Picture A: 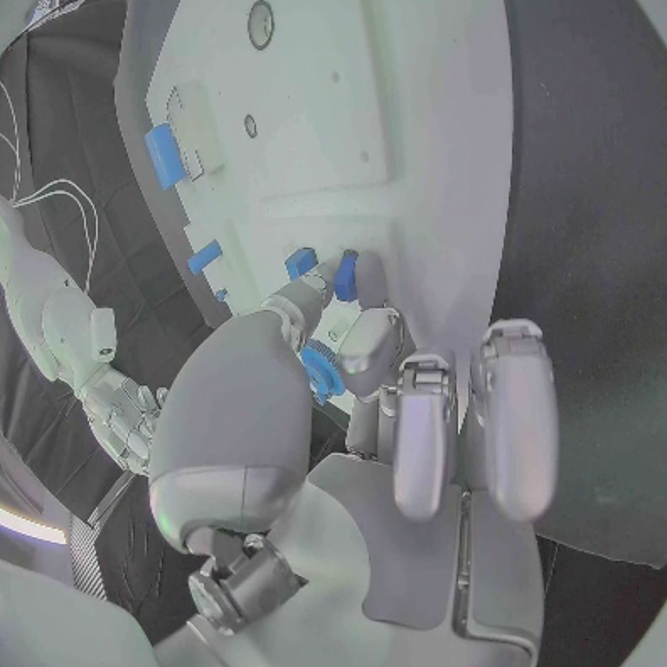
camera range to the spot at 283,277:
0.19 metres.
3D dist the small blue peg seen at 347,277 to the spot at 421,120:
0.07 metres.
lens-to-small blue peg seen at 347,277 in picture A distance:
0.12 metres.
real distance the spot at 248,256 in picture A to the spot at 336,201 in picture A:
0.13 metres.
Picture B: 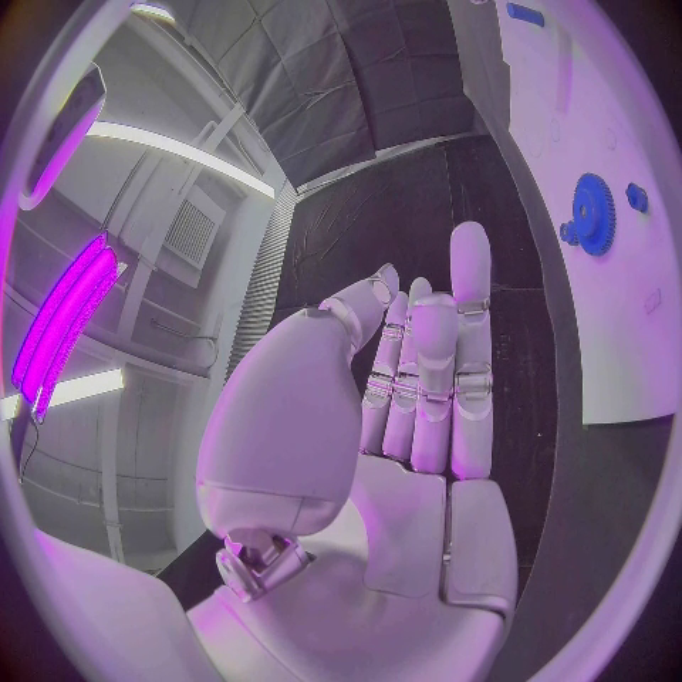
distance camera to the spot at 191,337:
1.61 metres.
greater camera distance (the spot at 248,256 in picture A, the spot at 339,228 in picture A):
The spot at 248,256 in picture A.
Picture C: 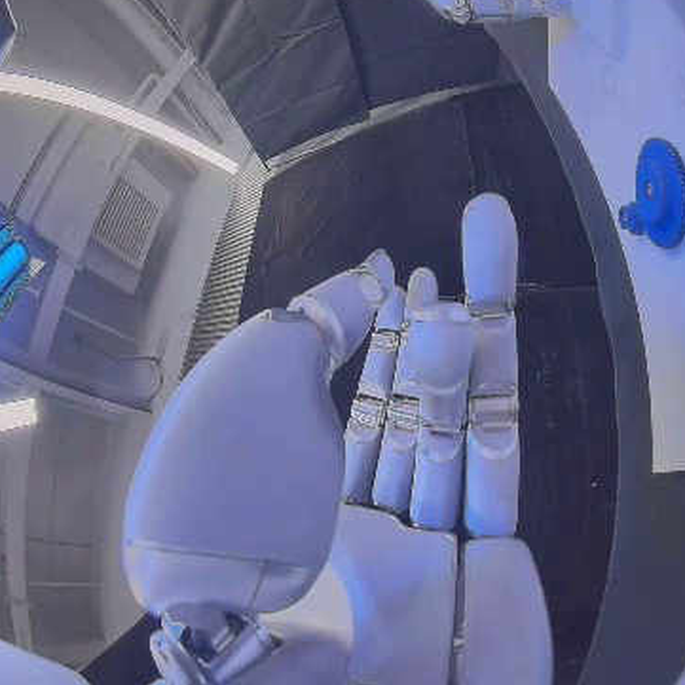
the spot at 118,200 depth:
1.35 metres.
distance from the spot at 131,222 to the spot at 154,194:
0.28 metres.
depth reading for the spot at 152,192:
1.60 metres.
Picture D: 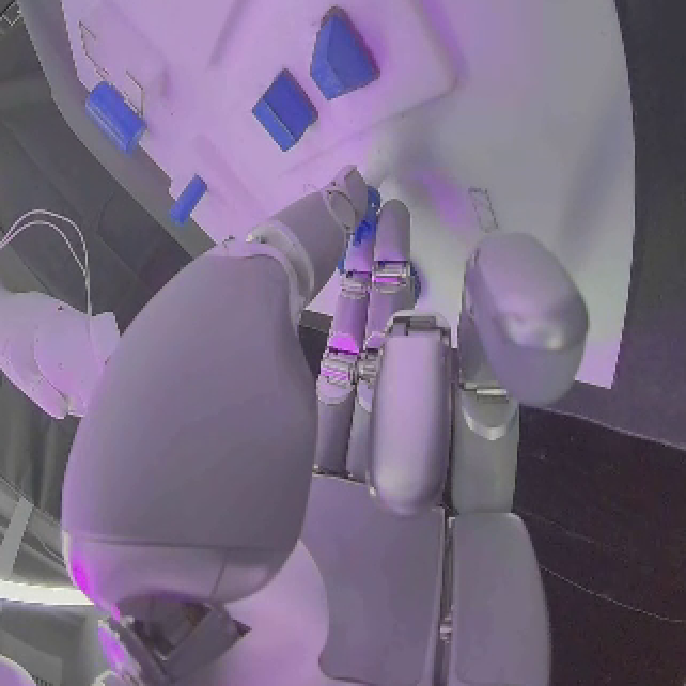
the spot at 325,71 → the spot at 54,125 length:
1.63 metres.
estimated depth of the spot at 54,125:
0.72 metres.
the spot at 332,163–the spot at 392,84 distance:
0.06 metres.
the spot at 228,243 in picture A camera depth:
0.23 metres.
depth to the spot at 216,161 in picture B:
1.07 metres.
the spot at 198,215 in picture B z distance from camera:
1.48 metres.
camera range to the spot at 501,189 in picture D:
0.10 metres.
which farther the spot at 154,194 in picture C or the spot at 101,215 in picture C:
The spot at 154,194 in picture C.
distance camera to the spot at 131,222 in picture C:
1.48 metres.
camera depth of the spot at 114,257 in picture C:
1.42 metres.
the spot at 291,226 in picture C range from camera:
1.18 metres.
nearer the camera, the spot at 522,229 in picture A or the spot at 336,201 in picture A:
The spot at 522,229 in picture A.
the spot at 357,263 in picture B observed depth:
0.92 metres.
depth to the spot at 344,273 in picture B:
0.94 metres.
